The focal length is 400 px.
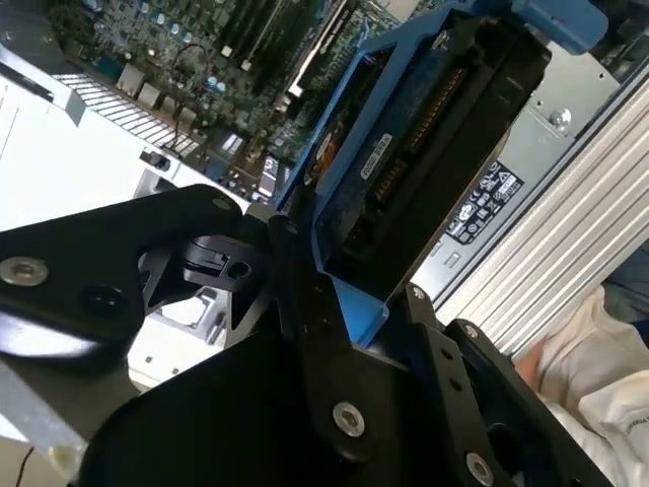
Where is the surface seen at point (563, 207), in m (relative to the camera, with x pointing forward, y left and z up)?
(0.484, -0.291, 0.043)

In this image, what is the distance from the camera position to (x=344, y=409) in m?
0.066

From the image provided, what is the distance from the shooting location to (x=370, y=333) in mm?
119

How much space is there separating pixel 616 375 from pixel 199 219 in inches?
36.03

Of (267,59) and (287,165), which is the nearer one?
(267,59)

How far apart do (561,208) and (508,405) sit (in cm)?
46.5

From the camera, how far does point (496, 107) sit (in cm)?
10.2

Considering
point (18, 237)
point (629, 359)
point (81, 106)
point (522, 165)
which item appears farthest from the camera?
point (629, 359)

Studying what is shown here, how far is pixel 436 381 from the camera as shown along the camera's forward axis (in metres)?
0.084

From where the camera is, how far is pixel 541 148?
28.2 cm

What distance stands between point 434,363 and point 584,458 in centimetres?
3.8

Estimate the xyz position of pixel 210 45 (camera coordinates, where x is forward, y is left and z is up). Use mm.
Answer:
(366, 104, 182)

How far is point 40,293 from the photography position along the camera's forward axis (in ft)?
0.206

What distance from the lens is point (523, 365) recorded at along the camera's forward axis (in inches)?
32.65

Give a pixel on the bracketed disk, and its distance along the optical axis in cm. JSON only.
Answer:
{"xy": [426, 152], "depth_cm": 10.6}

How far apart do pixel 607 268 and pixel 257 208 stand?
1.849 ft

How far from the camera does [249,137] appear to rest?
40.5 centimetres
